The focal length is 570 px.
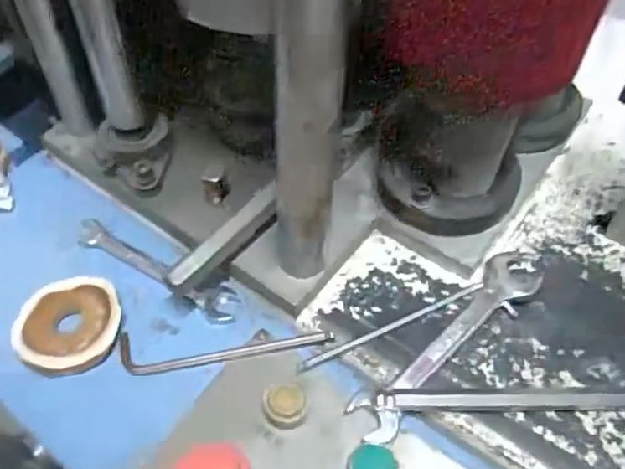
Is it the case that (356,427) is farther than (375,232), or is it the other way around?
(375,232)

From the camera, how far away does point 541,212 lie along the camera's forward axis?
466 millimetres

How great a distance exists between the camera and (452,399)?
35.0cm

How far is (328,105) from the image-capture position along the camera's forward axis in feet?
1.422

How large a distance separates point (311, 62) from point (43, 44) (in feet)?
0.655

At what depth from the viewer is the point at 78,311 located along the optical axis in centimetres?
38.8

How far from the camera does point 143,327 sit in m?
0.392

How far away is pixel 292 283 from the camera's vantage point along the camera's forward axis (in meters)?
0.395

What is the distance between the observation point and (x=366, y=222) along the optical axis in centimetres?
43.9

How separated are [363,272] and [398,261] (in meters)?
0.029

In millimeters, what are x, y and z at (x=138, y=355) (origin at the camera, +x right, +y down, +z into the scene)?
(-119, 83, 380)

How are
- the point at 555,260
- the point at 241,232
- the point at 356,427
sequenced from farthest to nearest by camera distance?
1. the point at 555,260
2. the point at 241,232
3. the point at 356,427

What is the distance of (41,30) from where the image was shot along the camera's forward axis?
404 mm

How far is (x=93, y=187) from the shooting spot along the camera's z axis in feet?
1.548

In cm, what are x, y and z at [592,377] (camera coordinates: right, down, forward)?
(17.9, 9.3, 37.9)

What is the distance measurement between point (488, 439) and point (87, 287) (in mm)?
287

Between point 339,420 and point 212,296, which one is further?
point 212,296

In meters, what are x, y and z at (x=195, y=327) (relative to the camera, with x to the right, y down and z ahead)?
(-0.082, 0.065, 0.392)

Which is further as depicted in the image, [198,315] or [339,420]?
[198,315]

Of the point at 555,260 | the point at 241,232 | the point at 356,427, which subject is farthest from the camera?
the point at 555,260

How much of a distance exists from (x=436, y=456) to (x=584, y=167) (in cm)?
28.9

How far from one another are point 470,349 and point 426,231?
0.093m

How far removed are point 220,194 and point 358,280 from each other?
122 millimetres
